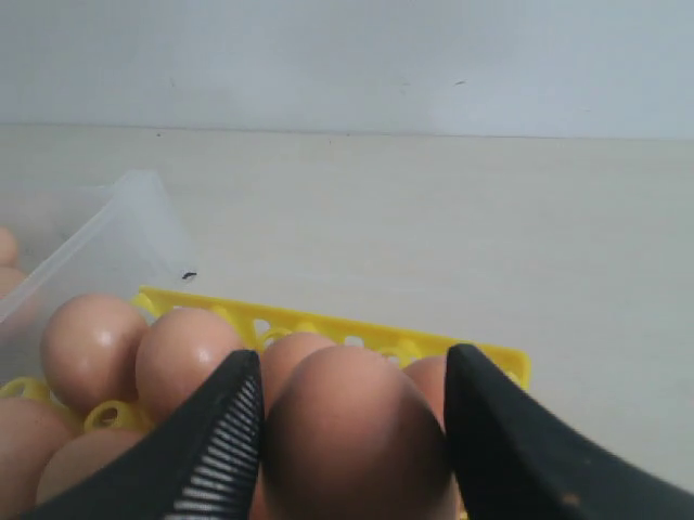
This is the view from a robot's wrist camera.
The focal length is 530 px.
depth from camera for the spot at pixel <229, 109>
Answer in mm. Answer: About 462 millimetres.
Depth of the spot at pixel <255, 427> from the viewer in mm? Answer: About 108 millimetres.
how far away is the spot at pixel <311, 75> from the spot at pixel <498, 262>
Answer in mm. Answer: About 214 millimetres.
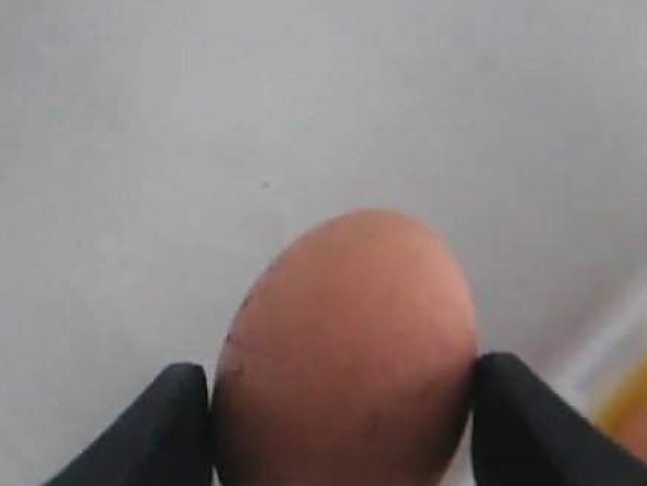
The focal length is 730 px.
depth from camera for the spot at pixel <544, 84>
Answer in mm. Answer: About 240 millimetres.
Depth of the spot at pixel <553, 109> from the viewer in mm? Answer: About 238 millimetres.
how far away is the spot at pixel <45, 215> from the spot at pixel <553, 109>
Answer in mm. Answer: About 169 millimetres.
